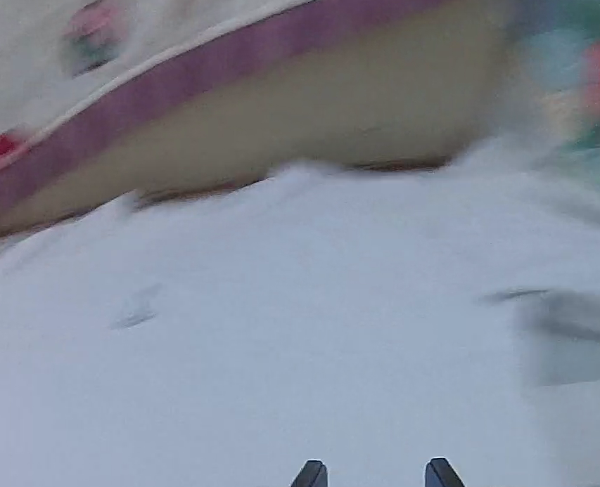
In this photo, of the white garment at x=206, y=360 and point x=548, y=40, the one closer to the camera is the white garment at x=206, y=360.
In this photo, of point x=346, y=81 and point x=443, y=322, the one closer to the camera is point x=443, y=322.
In this photo, of point x=357, y=128 and point x=565, y=433, the one closer to the camera is point x=565, y=433.
Point x=451, y=99 has a depth from the camera of 47.1 cm.
Point x=589, y=217 is at a depth of 41.4 cm.
Measured in 3D, the distance from point x=451, y=99 to the white garment at x=206, y=360 is 32.1 cm.
Measured point to point, point x=346, y=81 and point x=589, y=217 are 24.7 cm apart.
